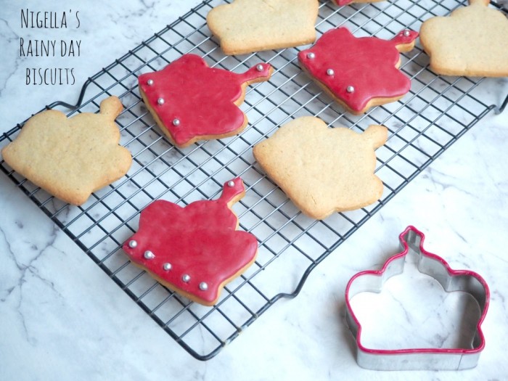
Taking its longest dimension, the plain unglazed biscuit at [323, 165] measures about 8.2 centimeters.
The metal cookie cutter at [445, 282] has a depth from the camera of 63.4 centimeters.
The physical width of the red iced biscuit at [194, 244] comes out to 7.5 centimeters.
The camera sees the plain unglazed biscuit at [323, 165] at a depth of 65.5 centimeters.
The distance of the plain unglazed biscuit at [323, 165] from the red iced biscuit at [194, 244] is about 9.7 centimeters.
